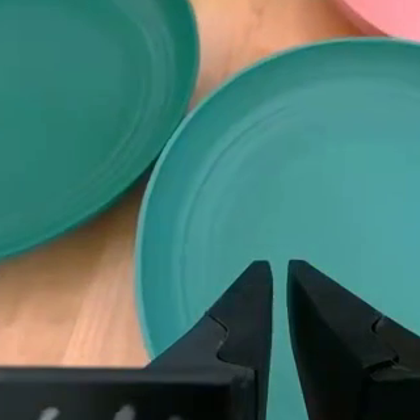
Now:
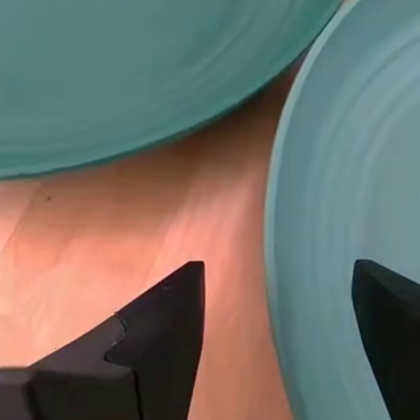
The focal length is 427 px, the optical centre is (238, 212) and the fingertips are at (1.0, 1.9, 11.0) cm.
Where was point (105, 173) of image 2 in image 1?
[41, 253]
